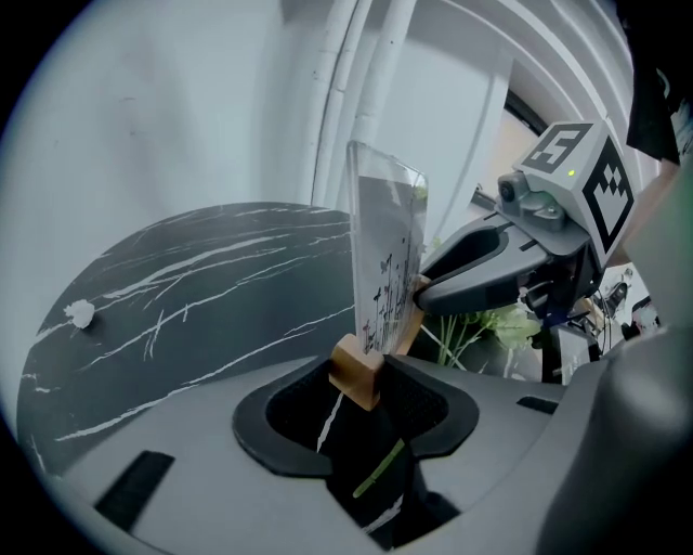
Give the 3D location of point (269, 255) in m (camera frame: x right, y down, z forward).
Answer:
(-0.111, -0.031, 0.216)

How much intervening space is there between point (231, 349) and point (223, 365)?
0.015m

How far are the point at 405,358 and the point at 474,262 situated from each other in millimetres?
80

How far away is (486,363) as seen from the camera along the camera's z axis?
0.447 ft

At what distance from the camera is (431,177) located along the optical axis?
0.675 meters

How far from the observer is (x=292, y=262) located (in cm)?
21.3

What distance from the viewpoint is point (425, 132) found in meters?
0.543

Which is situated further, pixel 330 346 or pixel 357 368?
pixel 330 346

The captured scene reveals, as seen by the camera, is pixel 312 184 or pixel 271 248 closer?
pixel 271 248

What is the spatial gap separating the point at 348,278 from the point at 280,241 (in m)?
0.130

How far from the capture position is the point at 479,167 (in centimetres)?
60.7

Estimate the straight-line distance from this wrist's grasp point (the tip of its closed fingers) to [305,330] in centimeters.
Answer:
5.6

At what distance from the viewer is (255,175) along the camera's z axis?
1.952 feet

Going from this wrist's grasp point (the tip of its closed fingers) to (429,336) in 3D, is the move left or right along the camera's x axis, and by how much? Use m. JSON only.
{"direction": "right", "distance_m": 0.078}

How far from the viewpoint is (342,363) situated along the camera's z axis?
0.328 ft

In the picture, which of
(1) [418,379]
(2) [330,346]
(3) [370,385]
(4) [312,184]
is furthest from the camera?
(4) [312,184]

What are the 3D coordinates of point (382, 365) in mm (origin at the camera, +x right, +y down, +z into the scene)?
(22, 58, 98)

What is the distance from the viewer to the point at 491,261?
86 millimetres

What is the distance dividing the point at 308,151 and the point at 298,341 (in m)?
0.595

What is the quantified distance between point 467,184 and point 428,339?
926 mm

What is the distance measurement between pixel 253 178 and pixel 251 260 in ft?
2.133

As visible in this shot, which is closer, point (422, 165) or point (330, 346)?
point (330, 346)

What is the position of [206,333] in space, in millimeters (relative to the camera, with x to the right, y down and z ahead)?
(-124, 49, 112)

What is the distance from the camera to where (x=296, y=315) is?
0.491 ft

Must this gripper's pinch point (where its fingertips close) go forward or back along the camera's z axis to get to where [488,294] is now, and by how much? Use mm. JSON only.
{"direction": "back", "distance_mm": 28}

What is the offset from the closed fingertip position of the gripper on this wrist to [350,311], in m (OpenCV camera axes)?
(-0.006, -0.018, 0.057)

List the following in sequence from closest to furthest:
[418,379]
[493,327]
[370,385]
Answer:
[418,379] < [370,385] < [493,327]
